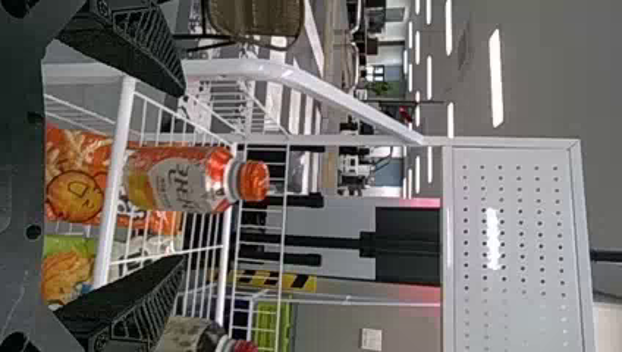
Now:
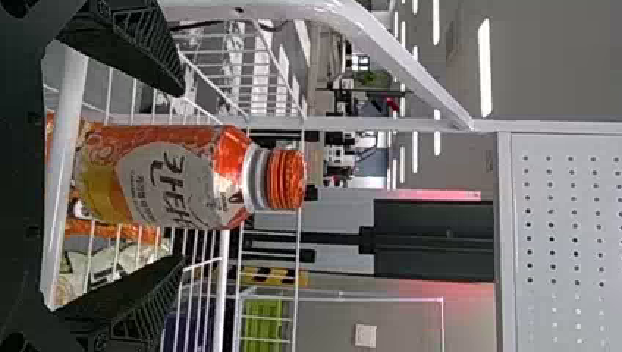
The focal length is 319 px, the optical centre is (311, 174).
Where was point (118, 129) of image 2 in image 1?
[149, 149]
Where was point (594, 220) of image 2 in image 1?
[518, 217]
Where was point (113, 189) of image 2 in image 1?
[146, 187]
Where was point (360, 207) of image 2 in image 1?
[363, 214]
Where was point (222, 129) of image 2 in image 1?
[213, 149]
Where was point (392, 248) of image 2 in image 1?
[391, 252]
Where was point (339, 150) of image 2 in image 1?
[353, 160]
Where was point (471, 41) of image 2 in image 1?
[482, 52]
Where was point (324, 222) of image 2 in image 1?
[332, 228]
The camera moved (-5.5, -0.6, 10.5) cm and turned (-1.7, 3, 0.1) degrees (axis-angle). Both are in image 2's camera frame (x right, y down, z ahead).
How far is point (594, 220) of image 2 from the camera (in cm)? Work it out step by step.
In image 1: (518, 217)
Lens distortion: small
With the camera's turn undone = (518, 217) rotated by (1.7, -3, -0.1) degrees = (494, 206)
Disparity in x = 494 − 594 = -100 px
Pixels from centre = 494 − 311 = 183 px
Depth = (focal length × move right − pixels from centre × move ahead) ÷ disparity = (319 × (-5.5) − 183 × 10.5) ÷ (-100) = (-1754.5 − 1921.5) ÷ (-100) = -3676 ÷ (-100) = 36.8 cm
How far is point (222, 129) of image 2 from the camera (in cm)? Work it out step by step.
In image 1: (213, 149)
Lens distortion: small
With the camera's turn undone = (213, 149) rotated by (1.7, -3, -0.1) degrees = (194, 139)
Disparity in x = 194 − 222 = -28 px
Pixels from centre = 194 − 311 = -117 px
Depth = (focal length × move right − pixels from centre × move ahead) ÷ disparity = (319 × (-5.5) − (-117) × 10.5) ÷ (-28) = (-1754.5 − (-1228.5)) ÷ (-28) = -526 ÷ (-28) = 18.8 cm
